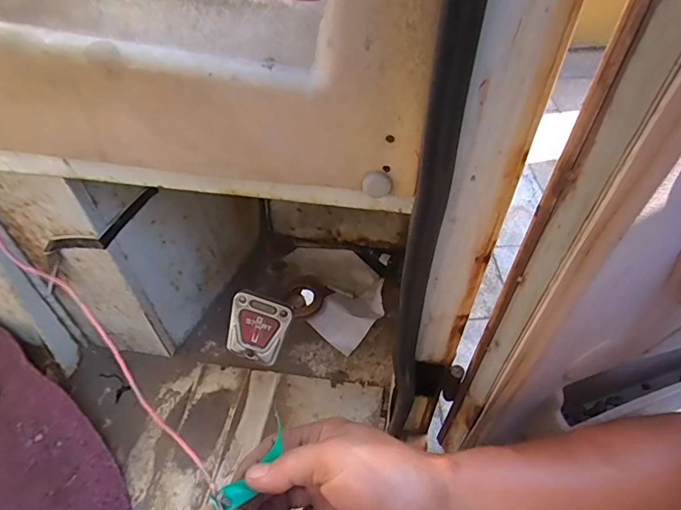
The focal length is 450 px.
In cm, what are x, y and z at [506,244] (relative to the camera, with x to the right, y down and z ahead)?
(43.3, -2.8, 113.1)

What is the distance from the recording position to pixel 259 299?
0.51 m

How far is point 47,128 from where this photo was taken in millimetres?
304

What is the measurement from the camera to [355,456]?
0.926 feet

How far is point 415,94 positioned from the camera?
0.24m

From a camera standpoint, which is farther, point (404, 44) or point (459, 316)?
point (459, 316)

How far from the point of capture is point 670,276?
26.6 cm

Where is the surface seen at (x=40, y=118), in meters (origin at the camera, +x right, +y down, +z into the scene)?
(-0.184, -0.085, 0.298)

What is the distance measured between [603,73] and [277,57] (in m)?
0.16

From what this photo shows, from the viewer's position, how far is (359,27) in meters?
0.23

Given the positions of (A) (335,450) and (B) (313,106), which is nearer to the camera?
(B) (313,106)

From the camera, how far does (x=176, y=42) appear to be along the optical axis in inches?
10.13

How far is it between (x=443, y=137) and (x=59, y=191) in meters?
0.35

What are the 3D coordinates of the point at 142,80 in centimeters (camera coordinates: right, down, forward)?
(-11.0, -9.8, 26.6)

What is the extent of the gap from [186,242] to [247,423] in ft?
0.78

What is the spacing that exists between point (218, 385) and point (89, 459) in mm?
154

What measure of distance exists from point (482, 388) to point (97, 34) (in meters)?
0.36

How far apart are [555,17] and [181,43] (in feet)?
0.63

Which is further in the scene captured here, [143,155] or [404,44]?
[143,155]

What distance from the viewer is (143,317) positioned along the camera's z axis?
1.805 ft

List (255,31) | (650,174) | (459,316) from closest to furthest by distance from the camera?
(650,174) < (255,31) < (459,316)

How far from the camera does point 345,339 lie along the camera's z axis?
0.64 metres

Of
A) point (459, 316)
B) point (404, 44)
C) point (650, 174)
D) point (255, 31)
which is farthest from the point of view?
point (459, 316)
